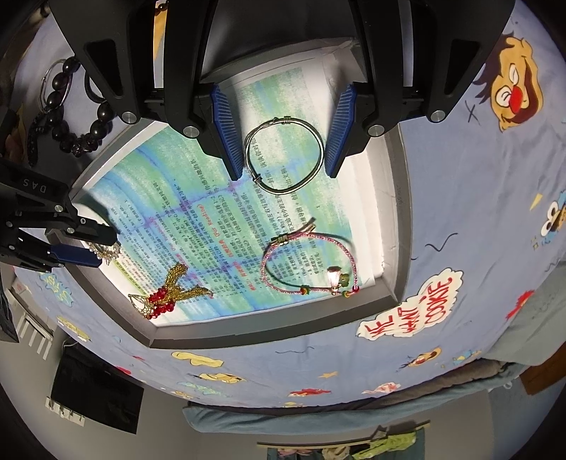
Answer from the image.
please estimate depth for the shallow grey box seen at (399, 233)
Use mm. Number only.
131
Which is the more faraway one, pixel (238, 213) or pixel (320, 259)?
pixel (320, 259)
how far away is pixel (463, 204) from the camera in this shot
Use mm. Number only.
137
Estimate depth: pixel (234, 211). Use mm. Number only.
142
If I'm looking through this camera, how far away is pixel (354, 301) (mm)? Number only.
179
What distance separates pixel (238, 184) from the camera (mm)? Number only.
131
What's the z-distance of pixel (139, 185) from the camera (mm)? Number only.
128
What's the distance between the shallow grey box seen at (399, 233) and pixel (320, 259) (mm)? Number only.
66
